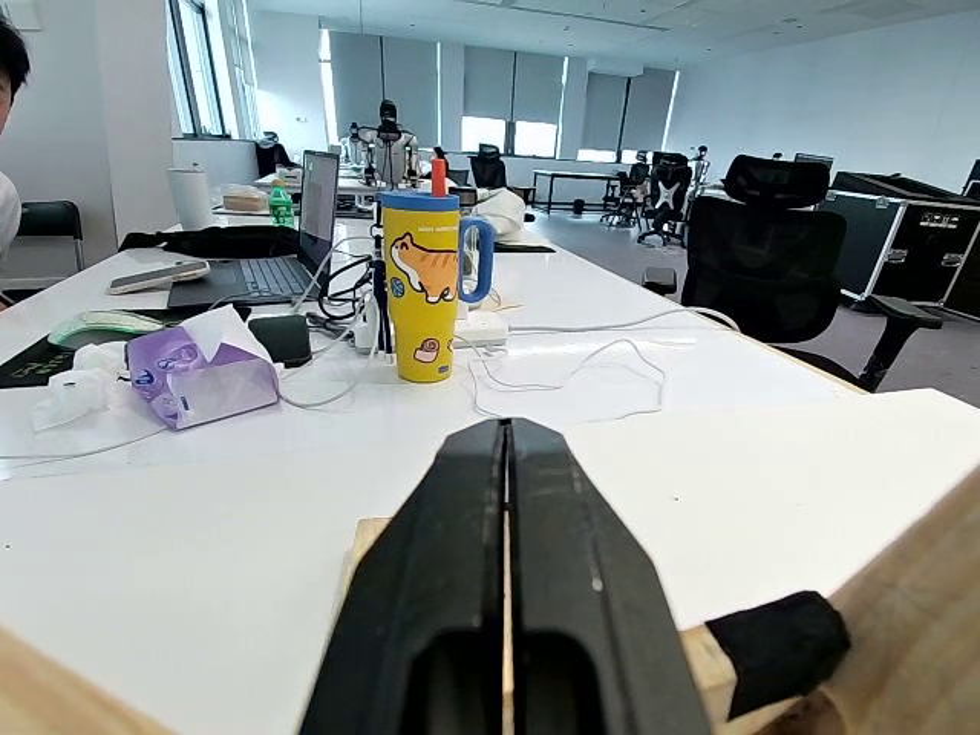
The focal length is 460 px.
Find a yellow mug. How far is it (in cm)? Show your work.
Pixel: (423, 225)
Opposite edges: (437, 197), (447, 377)
Span in the image = √((447 - 437)² + (377 - 197)²) = 180 px
Actual span ≈ 20.6 cm
Depth = focal length × actual span / span in the image = 460 × 20.6 / 180 = 52.6 cm
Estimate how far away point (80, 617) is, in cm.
26.7
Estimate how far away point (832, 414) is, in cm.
54.4
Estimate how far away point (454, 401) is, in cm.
52.4
